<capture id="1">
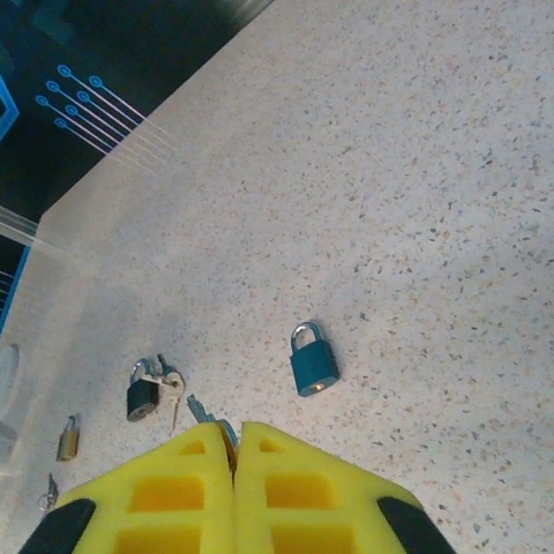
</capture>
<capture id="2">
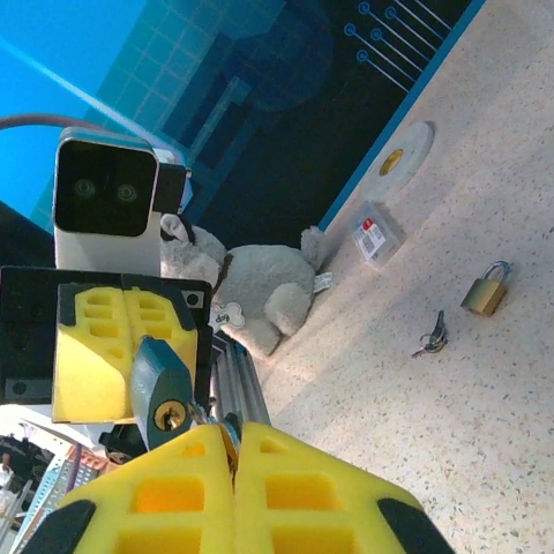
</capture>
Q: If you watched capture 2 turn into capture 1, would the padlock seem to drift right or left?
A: Left.
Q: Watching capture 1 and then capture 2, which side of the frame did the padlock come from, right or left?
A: Left.
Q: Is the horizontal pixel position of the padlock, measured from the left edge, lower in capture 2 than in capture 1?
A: No.
